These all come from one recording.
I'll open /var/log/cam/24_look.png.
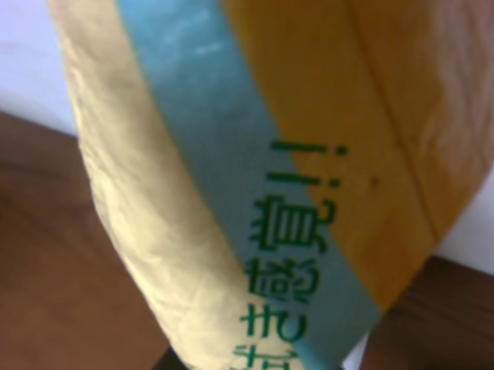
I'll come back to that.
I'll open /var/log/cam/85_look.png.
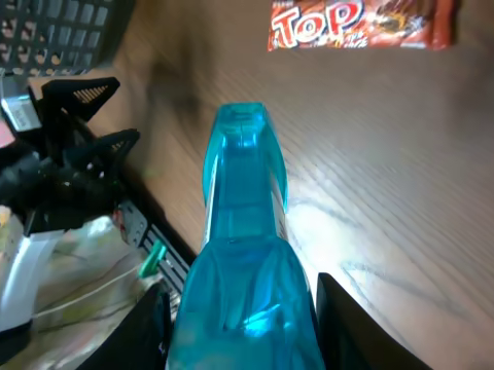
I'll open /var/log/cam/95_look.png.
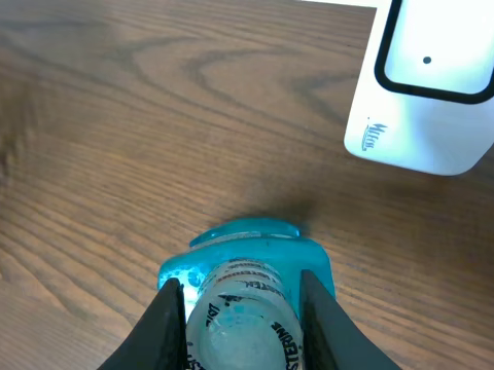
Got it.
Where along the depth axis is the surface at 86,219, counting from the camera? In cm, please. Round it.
29 centimeters
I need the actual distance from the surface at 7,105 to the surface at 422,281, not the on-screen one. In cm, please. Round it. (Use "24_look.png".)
62 centimeters
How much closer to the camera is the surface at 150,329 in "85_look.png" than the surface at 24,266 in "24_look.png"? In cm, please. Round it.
29 centimeters
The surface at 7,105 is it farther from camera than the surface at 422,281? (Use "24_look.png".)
yes
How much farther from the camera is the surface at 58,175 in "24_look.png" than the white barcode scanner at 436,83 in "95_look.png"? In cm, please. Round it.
23 centimeters
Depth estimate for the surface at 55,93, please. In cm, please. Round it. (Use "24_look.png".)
43 centimeters
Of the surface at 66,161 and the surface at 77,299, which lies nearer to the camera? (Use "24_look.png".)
the surface at 77,299
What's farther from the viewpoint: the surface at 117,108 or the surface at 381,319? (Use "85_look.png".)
the surface at 117,108
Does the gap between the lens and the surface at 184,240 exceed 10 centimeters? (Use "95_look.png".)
yes
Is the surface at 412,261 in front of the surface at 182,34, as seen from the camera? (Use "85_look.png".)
yes
